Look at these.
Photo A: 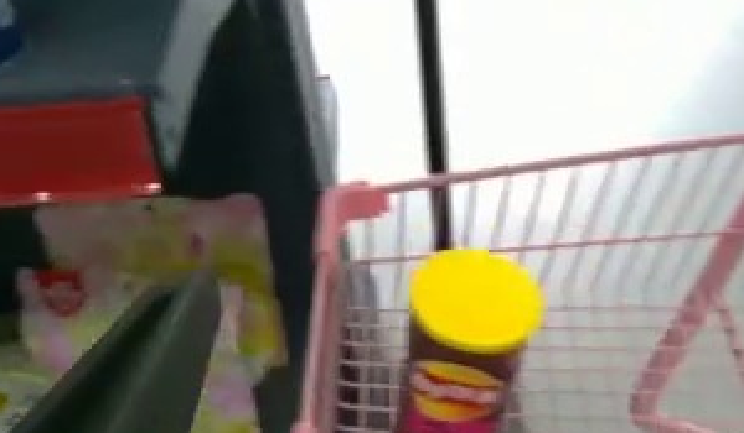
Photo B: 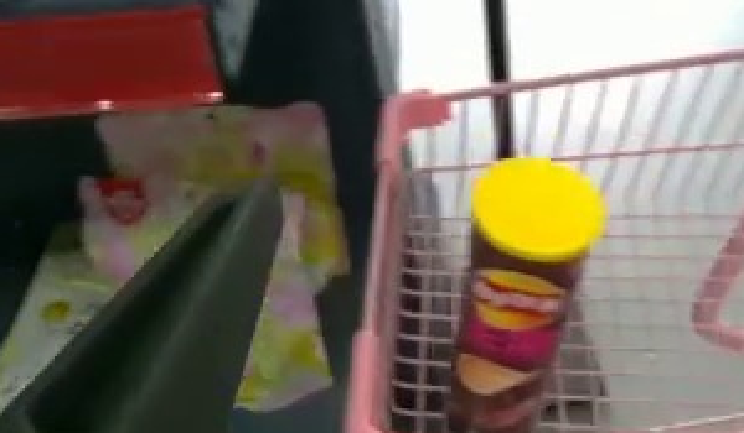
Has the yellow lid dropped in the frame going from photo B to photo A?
yes

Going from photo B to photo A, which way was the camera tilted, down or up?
up

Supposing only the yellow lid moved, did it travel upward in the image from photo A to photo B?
yes

